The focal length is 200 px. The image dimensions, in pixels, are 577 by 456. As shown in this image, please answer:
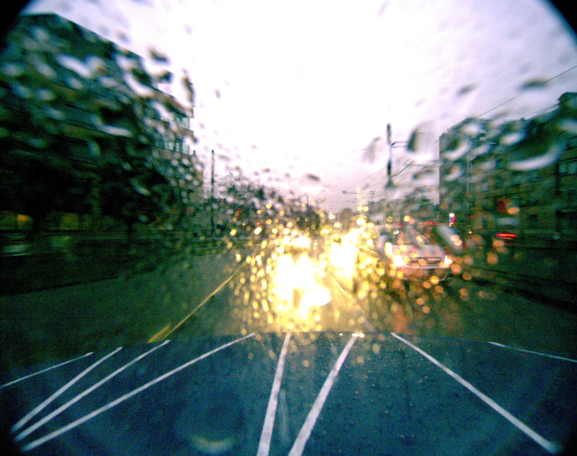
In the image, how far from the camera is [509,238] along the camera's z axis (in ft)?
77.5

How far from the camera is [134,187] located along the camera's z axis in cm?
1619

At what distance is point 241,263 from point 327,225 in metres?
52.4

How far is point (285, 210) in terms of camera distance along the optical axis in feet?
170

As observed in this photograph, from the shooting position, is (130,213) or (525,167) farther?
(525,167)

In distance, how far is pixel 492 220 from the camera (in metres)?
36.3

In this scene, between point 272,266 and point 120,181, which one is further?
point 120,181

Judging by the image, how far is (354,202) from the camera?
99.1ft

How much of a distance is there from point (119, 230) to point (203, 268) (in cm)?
2079

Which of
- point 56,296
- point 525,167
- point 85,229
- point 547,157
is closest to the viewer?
point 56,296

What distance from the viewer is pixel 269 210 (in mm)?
49971

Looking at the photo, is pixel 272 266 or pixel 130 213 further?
pixel 130 213

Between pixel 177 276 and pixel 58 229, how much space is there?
21.8m

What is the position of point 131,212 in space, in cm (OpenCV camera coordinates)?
(-1263, -145, 1620)

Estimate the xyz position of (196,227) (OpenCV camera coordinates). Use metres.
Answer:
(-23.16, -0.76, 50.32)

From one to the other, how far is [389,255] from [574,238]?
39198 millimetres

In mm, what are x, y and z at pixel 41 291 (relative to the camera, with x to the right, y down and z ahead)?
(-6225, 1526, 5073)

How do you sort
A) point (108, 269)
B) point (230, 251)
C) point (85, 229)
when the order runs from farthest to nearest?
1. point (85, 229)
2. point (230, 251)
3. point (108, 269)

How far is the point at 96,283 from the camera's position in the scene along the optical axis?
5894 millimetres

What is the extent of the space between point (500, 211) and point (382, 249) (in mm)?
44434

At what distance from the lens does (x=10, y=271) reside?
7.44 m

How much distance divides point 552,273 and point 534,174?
4168 centimetres

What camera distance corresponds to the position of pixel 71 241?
457 inches
